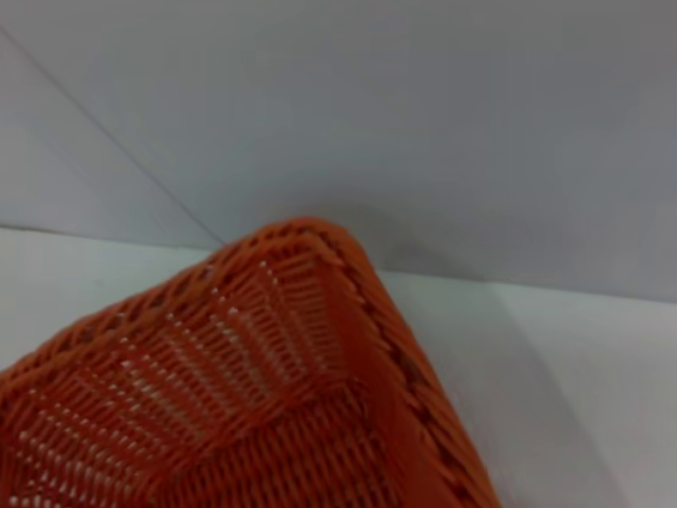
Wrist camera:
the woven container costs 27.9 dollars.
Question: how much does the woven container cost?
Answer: it costs 27.9 dollars.

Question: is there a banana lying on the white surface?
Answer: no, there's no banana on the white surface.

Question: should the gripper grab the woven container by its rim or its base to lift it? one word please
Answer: rim

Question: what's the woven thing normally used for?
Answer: it's normally used for holding and carrying things.

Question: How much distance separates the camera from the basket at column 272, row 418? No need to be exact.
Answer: 403mm

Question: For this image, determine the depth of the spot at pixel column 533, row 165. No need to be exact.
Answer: 281mm

